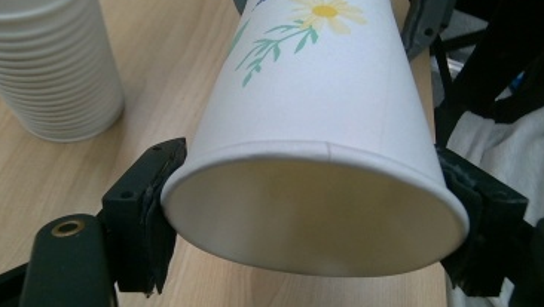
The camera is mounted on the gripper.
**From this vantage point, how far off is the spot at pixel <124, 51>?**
27 cm.

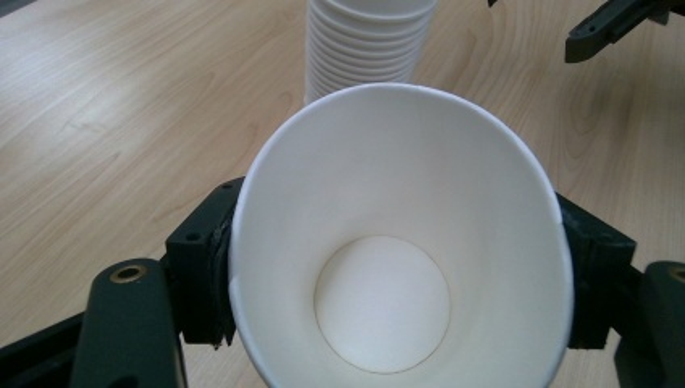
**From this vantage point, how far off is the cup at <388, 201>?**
11 cm.

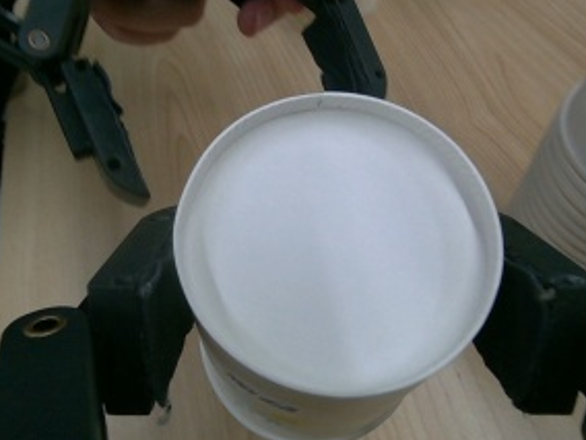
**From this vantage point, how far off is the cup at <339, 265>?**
8 cm.

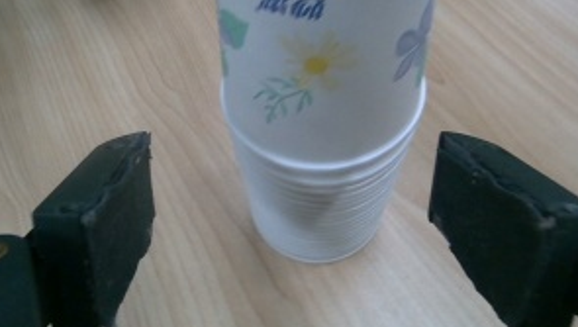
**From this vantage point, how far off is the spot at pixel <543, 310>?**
8 cm.

